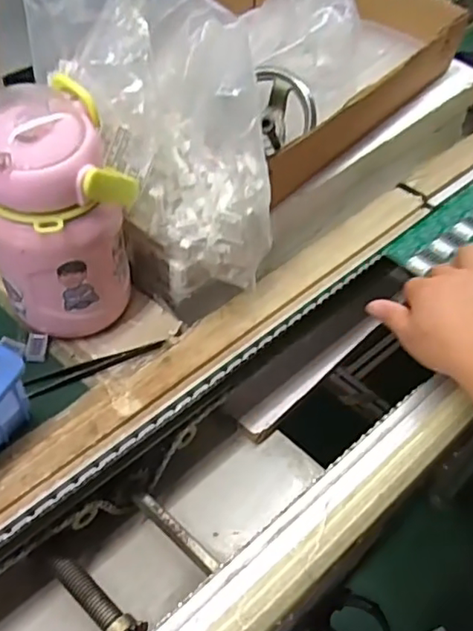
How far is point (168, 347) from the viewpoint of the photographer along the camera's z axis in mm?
480

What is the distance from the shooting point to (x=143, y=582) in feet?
1.466

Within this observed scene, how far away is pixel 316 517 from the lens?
0.379 meters

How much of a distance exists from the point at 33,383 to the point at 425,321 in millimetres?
307

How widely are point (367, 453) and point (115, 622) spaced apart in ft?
0.748

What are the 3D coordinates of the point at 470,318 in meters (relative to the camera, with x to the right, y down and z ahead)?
(0.168, 0.008, 0.428)

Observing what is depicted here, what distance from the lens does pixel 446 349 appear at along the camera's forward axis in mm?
428

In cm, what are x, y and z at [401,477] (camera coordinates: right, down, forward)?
(12.0, 12.0, 40.3)

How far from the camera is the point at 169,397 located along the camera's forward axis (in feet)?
1.488

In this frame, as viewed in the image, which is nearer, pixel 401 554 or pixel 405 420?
pixel 405 420

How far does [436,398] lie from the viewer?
454mm

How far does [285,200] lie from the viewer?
22.36 inches

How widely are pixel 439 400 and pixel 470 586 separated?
78.9 cm

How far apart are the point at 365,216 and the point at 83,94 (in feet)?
0.993

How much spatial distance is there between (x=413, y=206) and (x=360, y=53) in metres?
0.210

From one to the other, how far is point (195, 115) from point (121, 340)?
178mm

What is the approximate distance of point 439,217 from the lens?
63.6cm

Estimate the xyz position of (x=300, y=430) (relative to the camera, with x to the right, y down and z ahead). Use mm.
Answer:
(145, 269, 1266)

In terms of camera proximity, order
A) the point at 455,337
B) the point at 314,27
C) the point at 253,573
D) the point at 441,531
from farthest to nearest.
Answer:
the point at 441,531 > the point at 314,27 > the point at 455,337 > the point at 253,573

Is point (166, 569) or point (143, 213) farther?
point (143, 213)

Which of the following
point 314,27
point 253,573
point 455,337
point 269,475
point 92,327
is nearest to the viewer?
point 253,573

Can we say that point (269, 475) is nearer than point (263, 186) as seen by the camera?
No

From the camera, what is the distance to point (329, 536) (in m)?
0.370
